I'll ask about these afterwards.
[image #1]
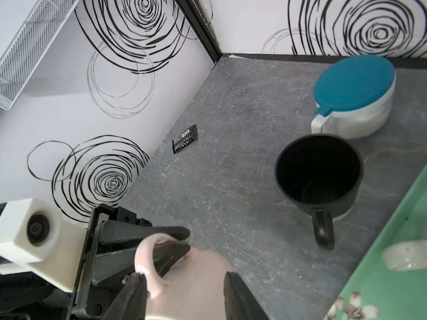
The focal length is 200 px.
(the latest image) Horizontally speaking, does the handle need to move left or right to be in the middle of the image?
left
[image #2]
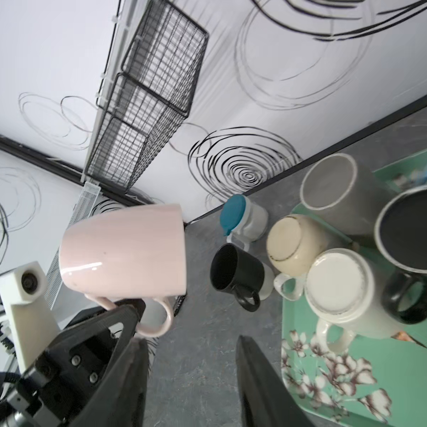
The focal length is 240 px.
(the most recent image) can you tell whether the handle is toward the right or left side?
right
